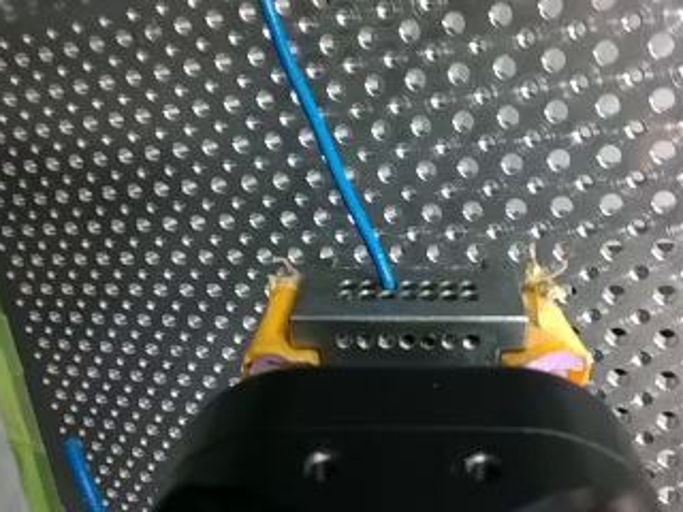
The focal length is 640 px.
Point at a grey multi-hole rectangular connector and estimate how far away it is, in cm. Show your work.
Pixel: (449, 318)
Edges: (291, 321), (523, 313)
Span in pixels = √((523 - 291)² + (321 - 313)²) = 232 px
Actual span ≈ 4.3 cm
Distance from the camera = focal length · actual span / span in pixels = 640 · 4.3 / 232 = 11.9 cm
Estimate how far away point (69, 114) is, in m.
0.367
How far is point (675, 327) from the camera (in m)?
0.271
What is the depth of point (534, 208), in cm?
27.8
